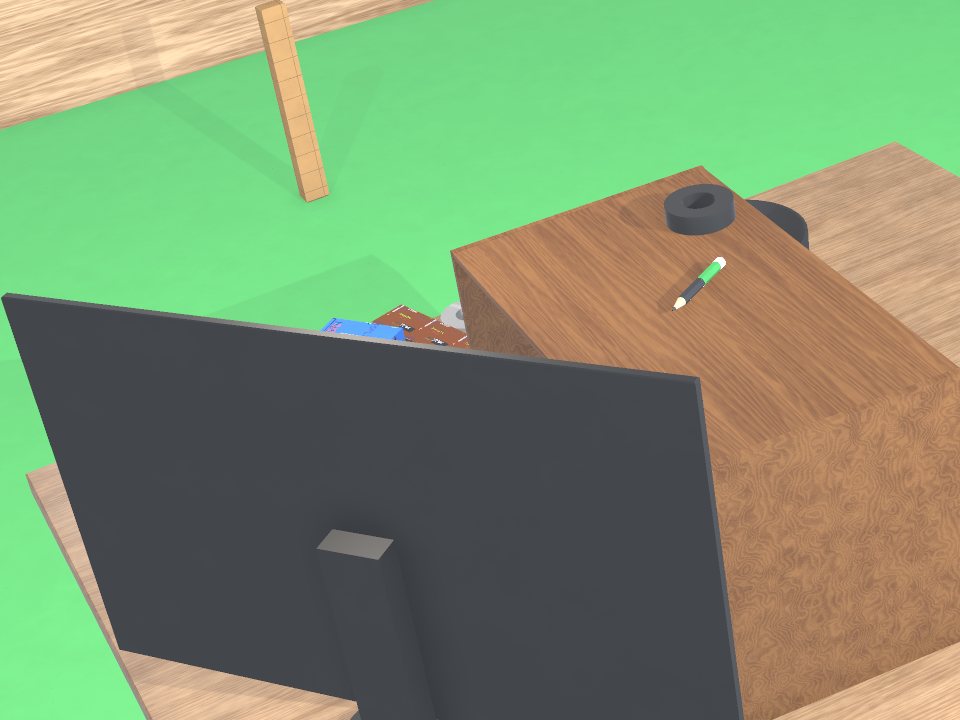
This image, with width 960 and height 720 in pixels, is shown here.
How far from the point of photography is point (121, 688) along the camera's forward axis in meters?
3.156

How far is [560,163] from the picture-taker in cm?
445.9

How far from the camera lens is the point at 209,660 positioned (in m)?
1.718

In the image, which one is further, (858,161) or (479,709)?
(858,161)

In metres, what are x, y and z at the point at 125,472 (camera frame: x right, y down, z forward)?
(-0.287, 0.091, 1.630)

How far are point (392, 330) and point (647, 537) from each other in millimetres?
887

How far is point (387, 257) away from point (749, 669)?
103.78 inches

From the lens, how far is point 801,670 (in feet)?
5.523

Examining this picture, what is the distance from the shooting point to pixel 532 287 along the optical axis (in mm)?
1831

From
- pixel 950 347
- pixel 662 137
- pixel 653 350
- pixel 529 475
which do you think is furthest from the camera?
pixel 662 137

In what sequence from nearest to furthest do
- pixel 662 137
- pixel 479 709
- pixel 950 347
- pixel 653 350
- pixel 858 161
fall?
pixel 479 709 < pixel 653 350 < pixel 950 347 < pixel 858 161 < pixel 662 137

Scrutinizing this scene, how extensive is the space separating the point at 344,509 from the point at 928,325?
880 mm

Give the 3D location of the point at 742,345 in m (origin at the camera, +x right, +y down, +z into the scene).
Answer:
(0.220, -0.012, 1.689)

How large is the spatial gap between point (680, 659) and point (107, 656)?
1939 millimetres

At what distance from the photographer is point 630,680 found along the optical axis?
1495 millimetres

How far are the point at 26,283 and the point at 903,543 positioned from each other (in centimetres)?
306.2

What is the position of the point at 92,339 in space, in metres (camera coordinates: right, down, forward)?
(-0.300, -0.016, 1.559)

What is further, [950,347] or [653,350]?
[950,347]

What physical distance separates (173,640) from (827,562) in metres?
0.558

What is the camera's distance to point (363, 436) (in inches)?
58.31

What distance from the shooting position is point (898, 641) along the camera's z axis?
1.711 meters

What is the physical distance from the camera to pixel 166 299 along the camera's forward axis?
4226 millimetres
